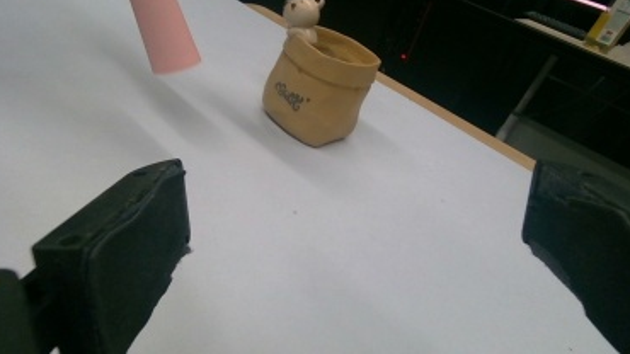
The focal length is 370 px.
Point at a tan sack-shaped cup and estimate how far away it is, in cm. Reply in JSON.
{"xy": [320, 77], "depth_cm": 27.3}
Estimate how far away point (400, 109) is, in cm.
43.5
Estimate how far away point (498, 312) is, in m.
0.22
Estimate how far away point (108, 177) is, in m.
0.21
